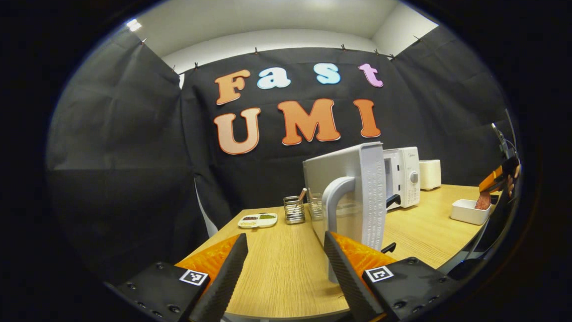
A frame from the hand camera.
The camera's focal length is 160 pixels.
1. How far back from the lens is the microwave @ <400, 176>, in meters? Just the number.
0.45
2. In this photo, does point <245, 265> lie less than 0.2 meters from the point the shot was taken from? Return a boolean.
false
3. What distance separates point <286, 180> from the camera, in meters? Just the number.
0.93
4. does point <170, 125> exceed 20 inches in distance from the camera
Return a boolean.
true
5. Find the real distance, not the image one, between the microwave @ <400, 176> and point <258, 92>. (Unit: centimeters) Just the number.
94
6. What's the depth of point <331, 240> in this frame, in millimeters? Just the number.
122
